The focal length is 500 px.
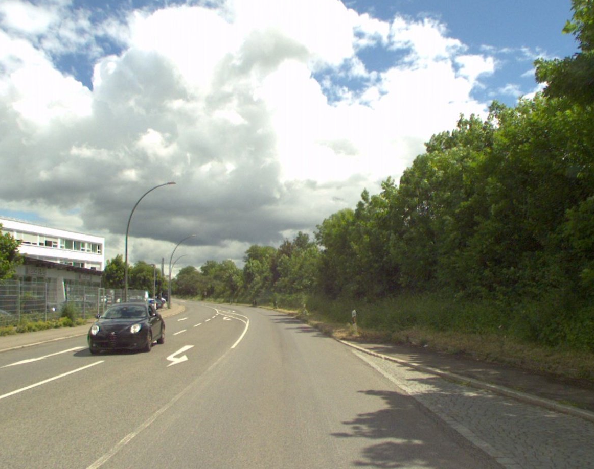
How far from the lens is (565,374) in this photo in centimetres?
919

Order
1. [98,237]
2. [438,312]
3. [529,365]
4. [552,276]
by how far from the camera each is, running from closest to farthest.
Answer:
[529,365], [552,276], [438,312], [98,237]

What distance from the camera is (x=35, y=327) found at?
68.2 feet

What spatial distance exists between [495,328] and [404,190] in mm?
9865

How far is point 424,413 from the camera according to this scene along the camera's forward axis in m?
6.31

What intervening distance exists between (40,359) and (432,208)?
49.9 ft

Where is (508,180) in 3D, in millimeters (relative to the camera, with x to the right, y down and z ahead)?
(6159, -1484, 15087)

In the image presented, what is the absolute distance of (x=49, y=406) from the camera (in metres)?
6.64

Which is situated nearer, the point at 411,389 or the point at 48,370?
the point at 411,389

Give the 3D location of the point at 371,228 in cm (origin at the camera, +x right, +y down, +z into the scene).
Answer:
(358, -18, 2456)

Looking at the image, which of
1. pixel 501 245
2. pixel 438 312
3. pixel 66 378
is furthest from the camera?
pixel 438 312

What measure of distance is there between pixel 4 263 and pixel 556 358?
69.3ft

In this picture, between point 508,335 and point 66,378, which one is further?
point 508,335

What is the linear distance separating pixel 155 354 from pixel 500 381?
344 inches

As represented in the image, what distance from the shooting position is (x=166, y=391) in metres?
7.90

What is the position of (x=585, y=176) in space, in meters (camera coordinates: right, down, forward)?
(6.41, -1.22, 11.58)

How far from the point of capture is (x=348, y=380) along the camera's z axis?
29.5 ft

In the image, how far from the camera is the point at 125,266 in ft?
141

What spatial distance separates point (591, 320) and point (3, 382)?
11916mm

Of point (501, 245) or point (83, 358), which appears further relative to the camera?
point (501, 245)

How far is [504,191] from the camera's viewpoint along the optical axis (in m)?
15.0

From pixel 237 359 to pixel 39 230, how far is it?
6358cm

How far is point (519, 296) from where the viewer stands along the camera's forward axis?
47.0 ft
